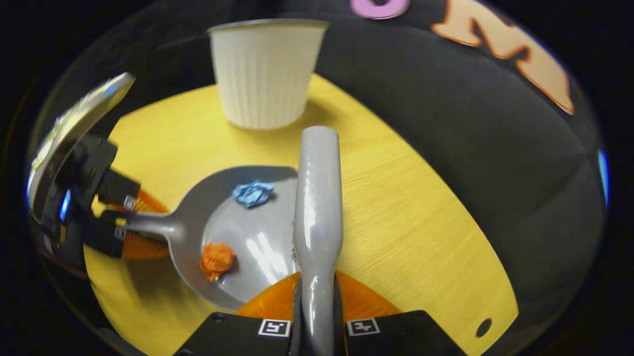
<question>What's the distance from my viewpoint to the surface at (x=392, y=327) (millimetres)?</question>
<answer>54</answer>
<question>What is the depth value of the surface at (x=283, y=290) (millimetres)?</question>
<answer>98</answer>
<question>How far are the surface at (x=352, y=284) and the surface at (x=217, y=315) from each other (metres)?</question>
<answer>0.083</answer>
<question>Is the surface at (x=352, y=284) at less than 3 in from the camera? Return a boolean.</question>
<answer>False</answer>
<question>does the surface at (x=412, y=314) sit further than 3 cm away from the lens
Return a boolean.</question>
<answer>True</answer>
